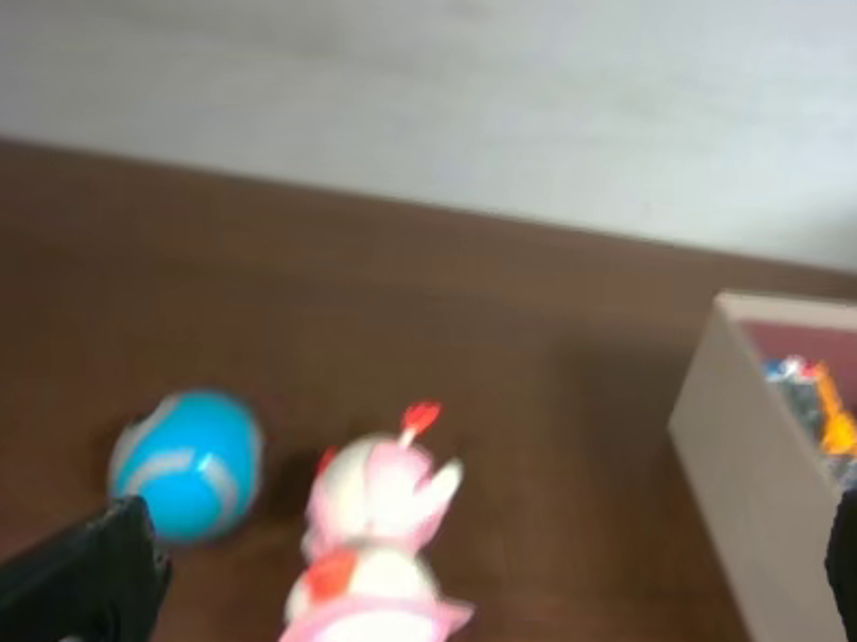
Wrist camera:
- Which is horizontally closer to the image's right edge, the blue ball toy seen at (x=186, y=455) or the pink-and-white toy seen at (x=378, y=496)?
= the pink-and-white toy
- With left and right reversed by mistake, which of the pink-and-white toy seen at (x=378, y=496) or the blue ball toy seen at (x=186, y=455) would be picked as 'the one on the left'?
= the pink-and-white toy
